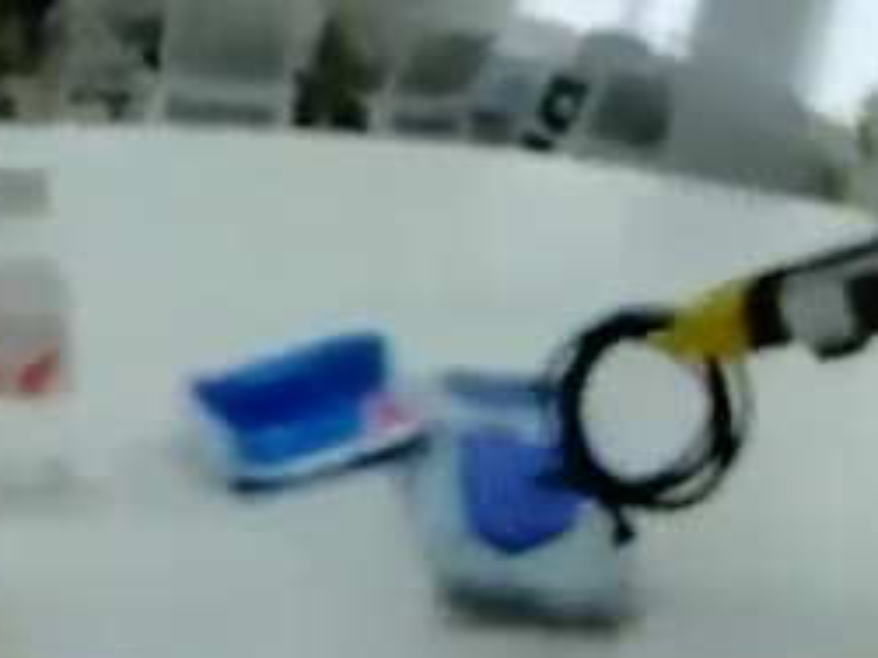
### Check whether the width of the blue tissue pack at (313, 411) is under 170 mm.
Yes

